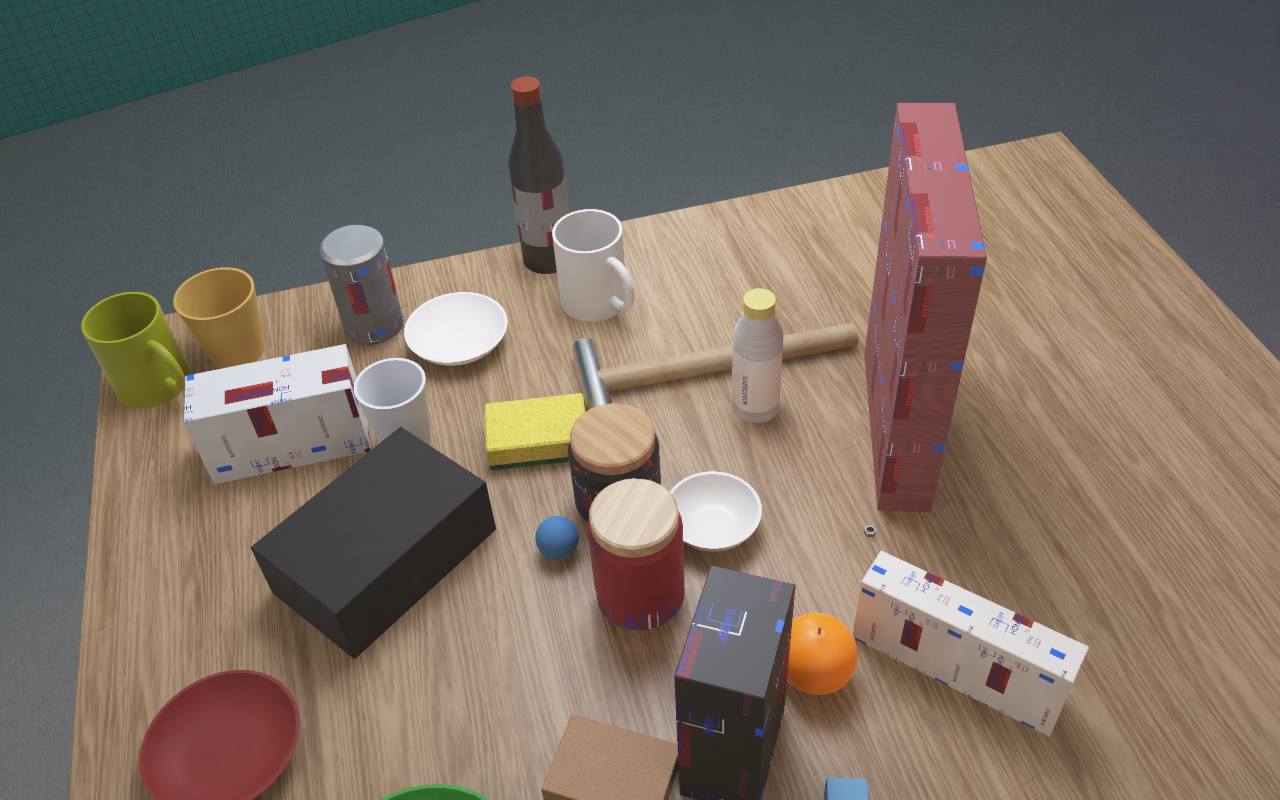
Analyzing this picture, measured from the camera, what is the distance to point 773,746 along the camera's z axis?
0.91m

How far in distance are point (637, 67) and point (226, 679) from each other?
8.242 feet

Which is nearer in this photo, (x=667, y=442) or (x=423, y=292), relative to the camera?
(x=667, y=442)

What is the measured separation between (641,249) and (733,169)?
1.53m

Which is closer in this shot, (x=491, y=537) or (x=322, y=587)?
(x=322, y=587)

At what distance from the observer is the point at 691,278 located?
52.33 inches

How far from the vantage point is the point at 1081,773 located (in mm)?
901

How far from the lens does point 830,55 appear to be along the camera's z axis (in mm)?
3176

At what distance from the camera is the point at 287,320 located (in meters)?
1.31

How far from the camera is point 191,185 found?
2.89 metres

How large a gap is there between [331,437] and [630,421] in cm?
30.9

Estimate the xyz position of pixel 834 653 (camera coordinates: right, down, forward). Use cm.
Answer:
(15.5, 20.1, 92.0)

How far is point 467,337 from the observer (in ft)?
4.17

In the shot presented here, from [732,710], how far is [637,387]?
489mm

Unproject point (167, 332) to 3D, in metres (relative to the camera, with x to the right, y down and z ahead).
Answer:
(-0.491, -0.070, 1.202)

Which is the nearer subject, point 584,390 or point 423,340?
point 584,390

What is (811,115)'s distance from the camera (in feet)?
9.77
